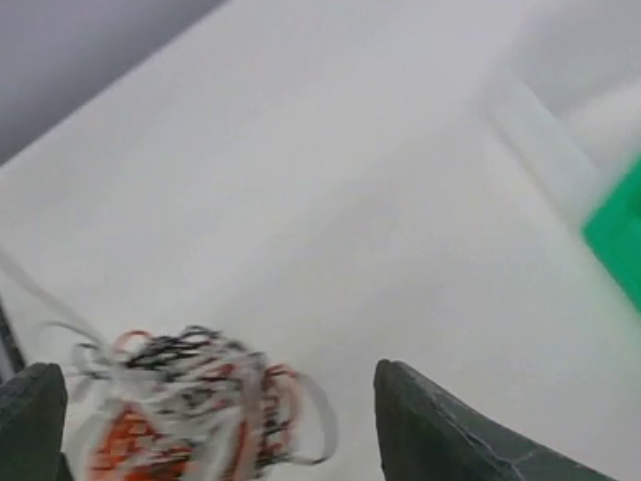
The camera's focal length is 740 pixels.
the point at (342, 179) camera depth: 51.7 centimeters
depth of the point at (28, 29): 65.0 centimeters
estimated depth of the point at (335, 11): 63.5 centimeters
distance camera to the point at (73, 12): 66.7 centimeters
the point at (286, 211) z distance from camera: 51.5 centimeters
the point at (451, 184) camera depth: 48.6 centimeters
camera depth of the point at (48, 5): 64.9 centimeters
